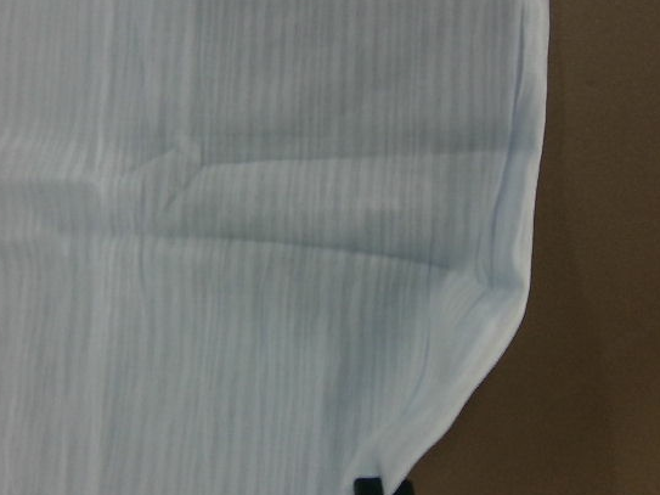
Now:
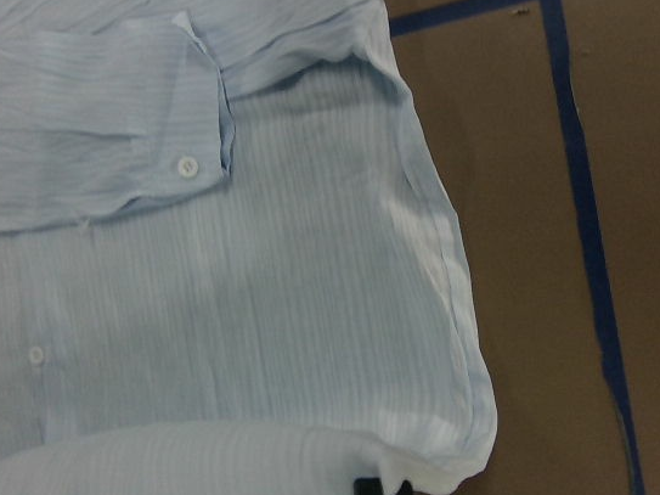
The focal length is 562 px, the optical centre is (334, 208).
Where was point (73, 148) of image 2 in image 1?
out of view
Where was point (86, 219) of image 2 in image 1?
out of view
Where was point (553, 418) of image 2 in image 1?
[628, 56]
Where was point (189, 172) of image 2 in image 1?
out of view
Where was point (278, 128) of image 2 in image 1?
out of view
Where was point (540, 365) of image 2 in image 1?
out of view
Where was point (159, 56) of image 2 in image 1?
out of view
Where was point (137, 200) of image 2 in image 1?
out of view
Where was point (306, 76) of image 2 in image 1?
out of view
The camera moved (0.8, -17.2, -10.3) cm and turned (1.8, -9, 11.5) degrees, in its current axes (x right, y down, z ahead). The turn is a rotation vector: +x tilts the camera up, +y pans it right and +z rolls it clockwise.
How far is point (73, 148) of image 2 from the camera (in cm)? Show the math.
Match in image 1: out of view, so can't triangulate
Depth by eye ≈ 36.0 cm
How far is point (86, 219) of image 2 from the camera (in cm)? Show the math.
Match in image 1: out of view, so can't triangulate
Depth by eye ≈ 35.6 cm
